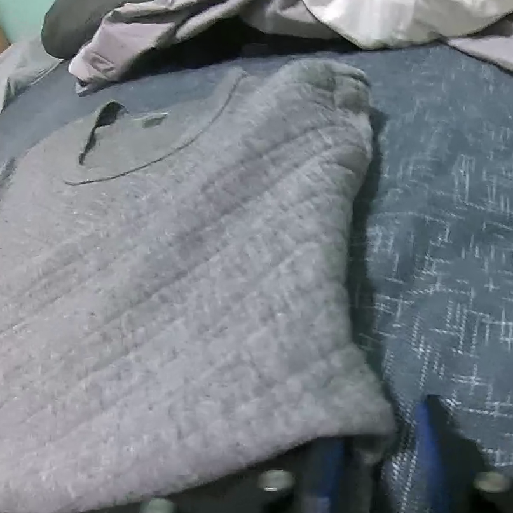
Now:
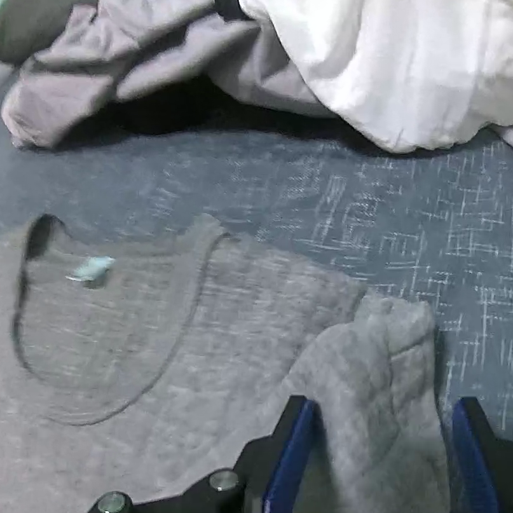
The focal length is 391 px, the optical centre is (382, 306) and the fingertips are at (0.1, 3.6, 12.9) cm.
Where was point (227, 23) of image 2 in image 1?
out of view
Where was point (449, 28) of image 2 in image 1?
out of view
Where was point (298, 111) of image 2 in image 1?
[304, 35]
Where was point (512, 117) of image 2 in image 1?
[450, 28]
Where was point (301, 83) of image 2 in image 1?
[306, 11]
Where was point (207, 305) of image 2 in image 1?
[234, 102]
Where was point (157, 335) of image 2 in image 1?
[194, 127]
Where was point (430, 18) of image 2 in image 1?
out of view
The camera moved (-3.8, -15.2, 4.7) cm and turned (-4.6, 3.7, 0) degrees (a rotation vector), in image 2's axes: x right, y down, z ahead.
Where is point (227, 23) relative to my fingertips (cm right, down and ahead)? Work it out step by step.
In image 1: out of view, so can't triangulate
Depth ≈ 17.2 cm
Right of the camera ≈ -9.1 cm
Down from the camera ≈ -16.8 cm
Offset = (right, down, depth) - fingertips = (-9.1, -16.8, 17.2) - (0.1, 3.6, 12.9) = (-9.2, -20.4, 4.3) cm
Is that point where the fingertips would close? no
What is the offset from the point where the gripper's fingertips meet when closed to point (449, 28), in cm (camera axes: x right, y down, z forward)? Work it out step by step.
In image 1: out of view, so can't triangulate
Depth ≈ 16.9 cm
Right of the camera ≈ 3.6 cm
Down from the camera ≈ -15.0 cm
Offset = (right, down, depth) - fingertips = (3.6, -15.0, 16.9) - (0.1, 3.6, 12.9) = (3.5, -18.6, 4.0) cm
Is that point where the fingertips would close? no
